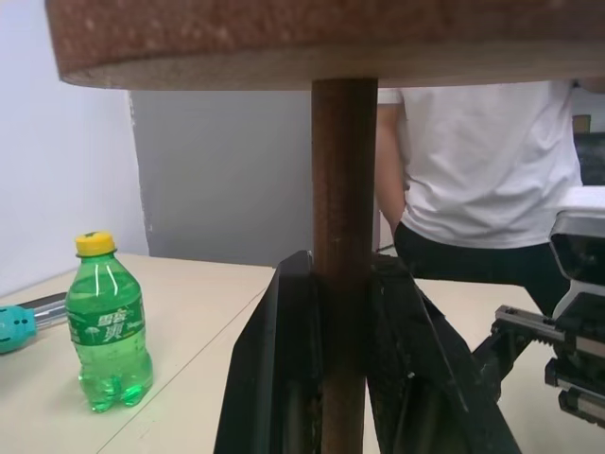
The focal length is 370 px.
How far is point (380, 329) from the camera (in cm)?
6.9
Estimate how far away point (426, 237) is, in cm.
77.9
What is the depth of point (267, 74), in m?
0.06
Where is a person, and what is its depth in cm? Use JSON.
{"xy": [482, 161], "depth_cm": 70.7}
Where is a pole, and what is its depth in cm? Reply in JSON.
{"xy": [342, 190], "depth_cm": 7.4}
